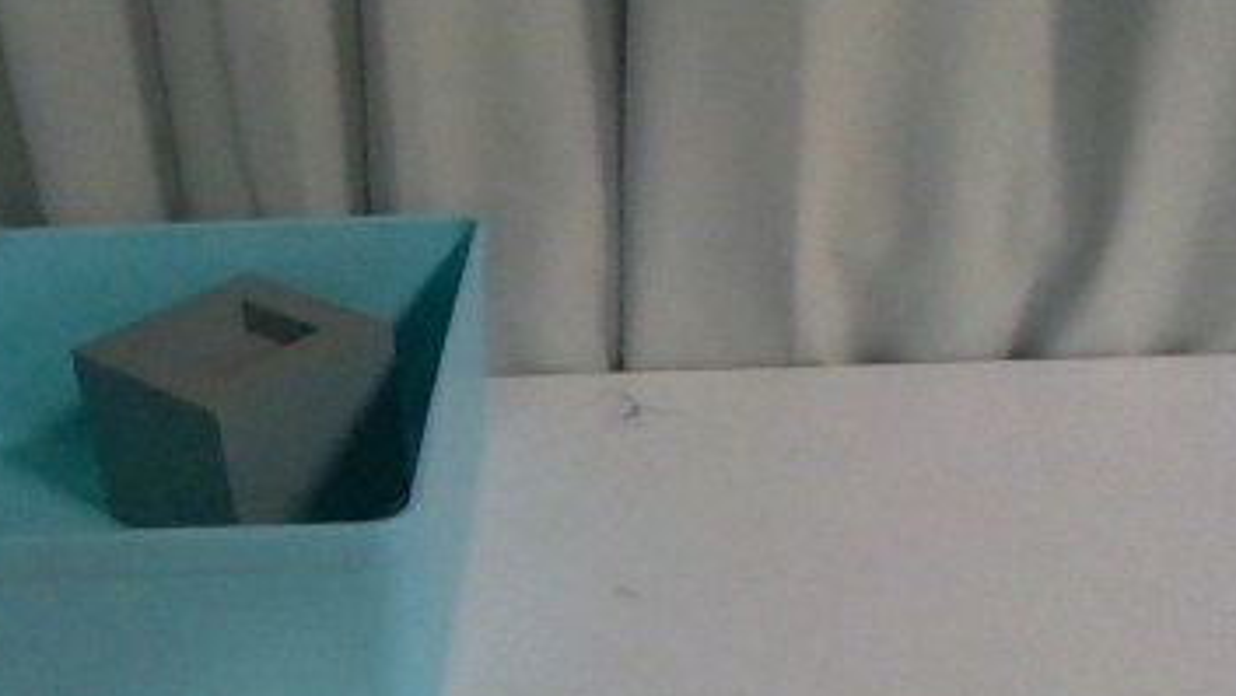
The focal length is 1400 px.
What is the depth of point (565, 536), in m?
0.575
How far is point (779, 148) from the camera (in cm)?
62.1
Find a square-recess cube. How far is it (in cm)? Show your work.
Position in the image: (236, 403)
Edge pixels: (87, 406), (381, 395)
Size in the image = √((381 − 87)² + (406 − 395)²) = 294 px
Physical size ≈ 11.4 cm
Depth = focal length × physical size / size in the image = 1400 × 11.4 / 294 = 54.3 cm
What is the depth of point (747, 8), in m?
0.580
